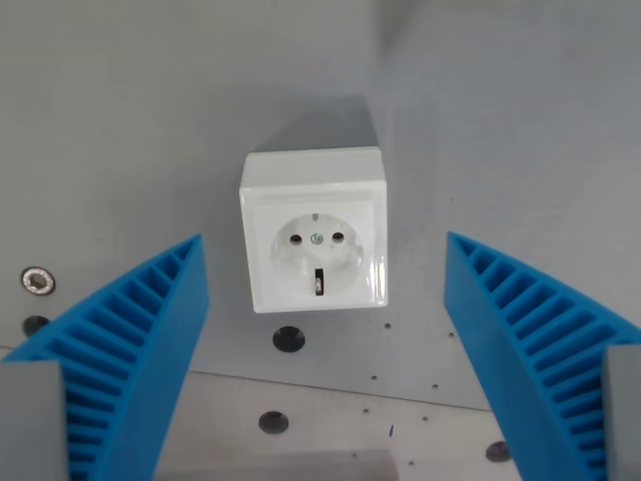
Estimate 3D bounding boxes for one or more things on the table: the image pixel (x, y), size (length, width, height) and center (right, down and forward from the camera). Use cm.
white power socket: [314, 221], [6.2, 6.0, 4.7], [-0.2, -0.7, 28.0] cm

